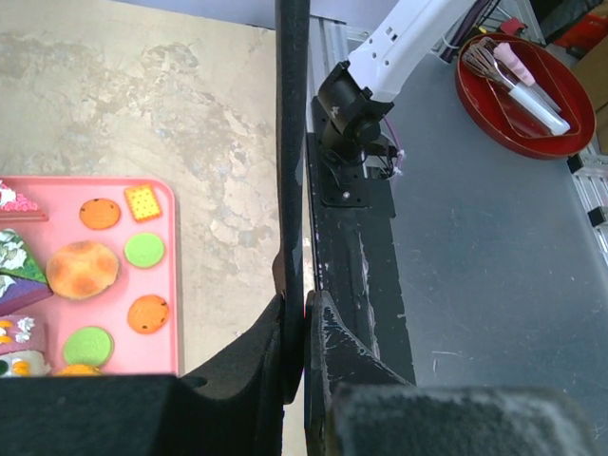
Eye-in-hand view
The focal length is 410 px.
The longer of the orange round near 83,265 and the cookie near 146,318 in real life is the orange round.
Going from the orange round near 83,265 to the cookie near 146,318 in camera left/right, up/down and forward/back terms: 5.7 cm right, 6.0 cm down and 2.3 cm forward.
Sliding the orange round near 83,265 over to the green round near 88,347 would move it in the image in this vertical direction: down.
